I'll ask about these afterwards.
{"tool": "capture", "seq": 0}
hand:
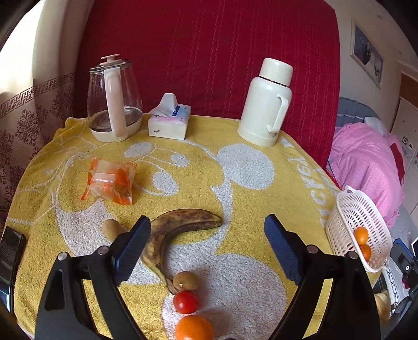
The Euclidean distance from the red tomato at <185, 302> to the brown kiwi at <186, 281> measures 24 millimetres.
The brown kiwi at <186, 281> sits 136 millimetres from the camera.
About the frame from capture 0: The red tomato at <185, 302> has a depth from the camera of 116 millimetres.
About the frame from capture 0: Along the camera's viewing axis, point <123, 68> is 260 millimetres out.
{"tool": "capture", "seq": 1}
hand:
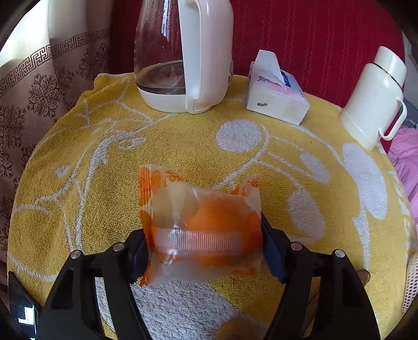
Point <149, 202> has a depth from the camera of 89 millimetres.
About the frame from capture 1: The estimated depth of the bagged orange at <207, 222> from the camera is 82 millimetres.
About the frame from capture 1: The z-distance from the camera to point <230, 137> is 178 millimetres.
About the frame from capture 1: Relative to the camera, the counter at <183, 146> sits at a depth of 163 millimetres.
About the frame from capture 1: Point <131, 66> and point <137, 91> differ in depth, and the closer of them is point <137, 91>.
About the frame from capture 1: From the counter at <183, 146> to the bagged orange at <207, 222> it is 100 millimetres.
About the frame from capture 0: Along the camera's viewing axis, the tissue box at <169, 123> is 352 millimetres out.
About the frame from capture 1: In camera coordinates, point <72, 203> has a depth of 108 millimetres.
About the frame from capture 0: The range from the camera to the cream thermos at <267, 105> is 357 millimetres.
